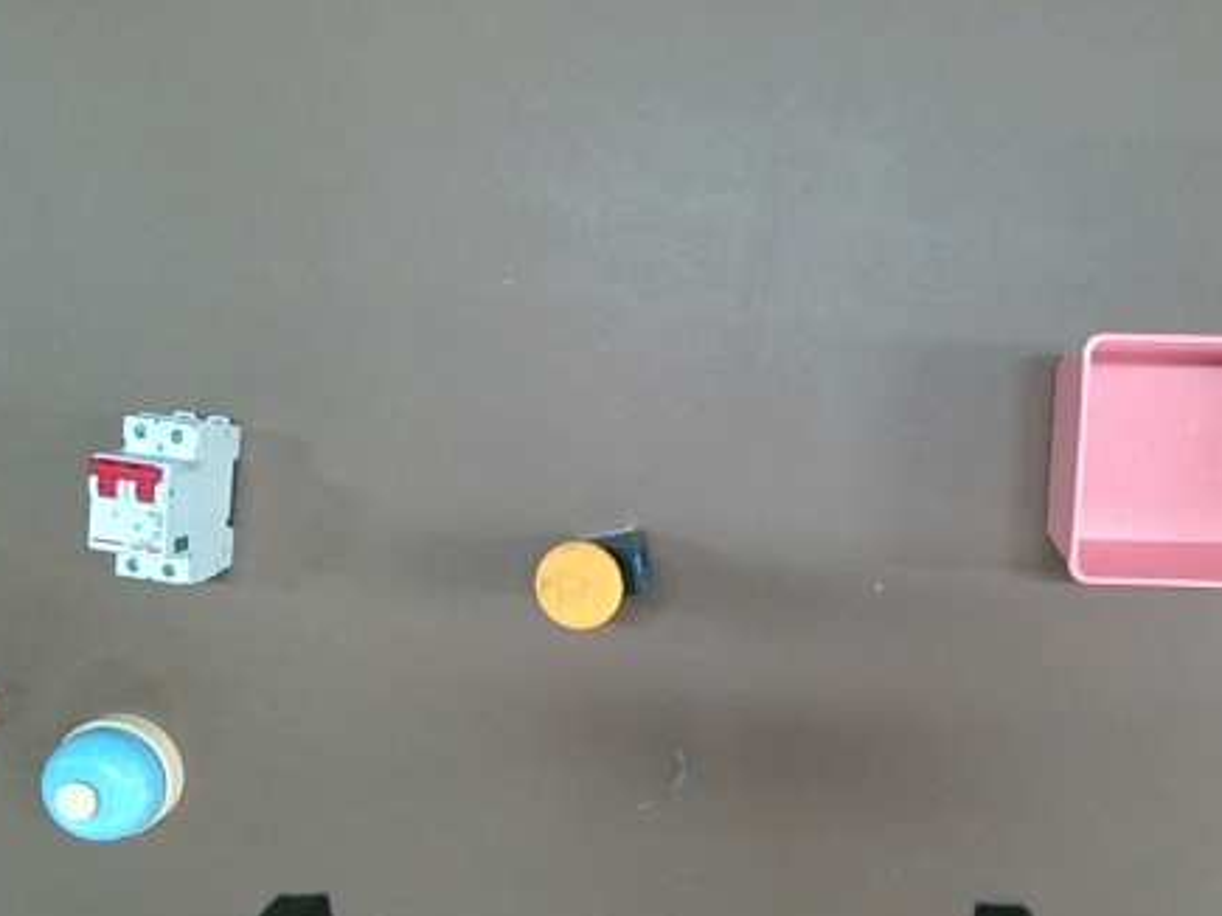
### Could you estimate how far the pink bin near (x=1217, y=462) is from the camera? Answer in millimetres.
539

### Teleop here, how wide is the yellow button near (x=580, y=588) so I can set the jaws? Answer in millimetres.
40

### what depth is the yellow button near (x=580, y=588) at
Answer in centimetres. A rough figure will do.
48

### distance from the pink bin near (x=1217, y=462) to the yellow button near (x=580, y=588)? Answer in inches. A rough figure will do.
13

